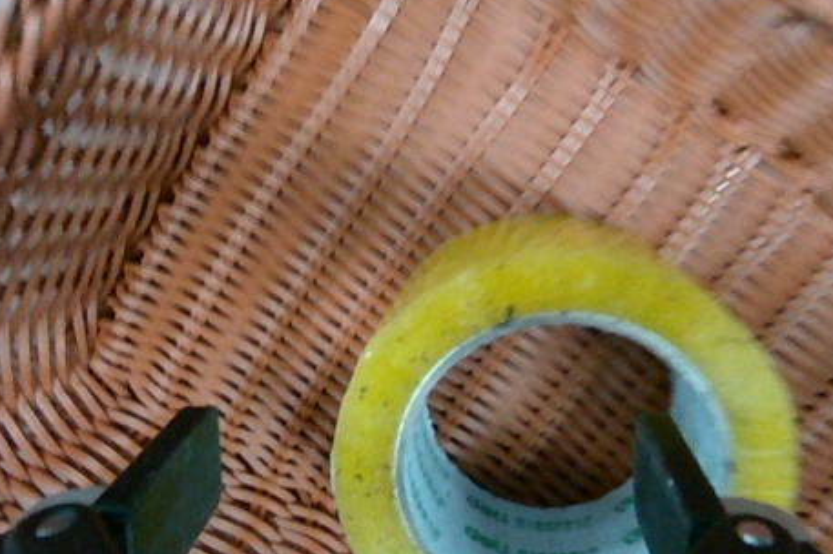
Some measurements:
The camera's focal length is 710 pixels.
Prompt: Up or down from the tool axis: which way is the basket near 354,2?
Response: up

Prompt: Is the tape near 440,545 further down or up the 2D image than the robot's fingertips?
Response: down

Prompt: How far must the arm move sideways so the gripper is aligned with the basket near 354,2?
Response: left 2.4 cm

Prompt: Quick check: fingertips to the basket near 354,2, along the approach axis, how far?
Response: approximately 5.4 cm

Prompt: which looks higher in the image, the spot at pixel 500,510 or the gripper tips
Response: the gripper tips

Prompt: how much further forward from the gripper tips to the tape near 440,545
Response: approximately 1.5 cm

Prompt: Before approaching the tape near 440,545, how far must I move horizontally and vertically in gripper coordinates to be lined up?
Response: right 0.2 cm, down 3.3 cm

